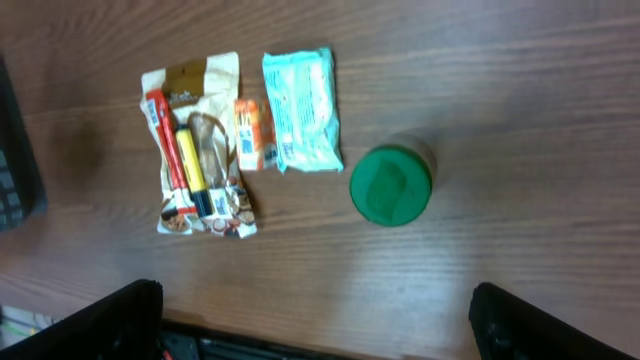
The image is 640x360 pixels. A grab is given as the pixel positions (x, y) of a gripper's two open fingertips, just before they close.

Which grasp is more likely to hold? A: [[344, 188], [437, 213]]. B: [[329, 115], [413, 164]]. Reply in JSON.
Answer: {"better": "A", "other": "finger_hits_object"}

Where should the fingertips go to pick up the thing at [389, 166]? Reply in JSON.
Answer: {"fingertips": [[353, 153], [437, 207]]}

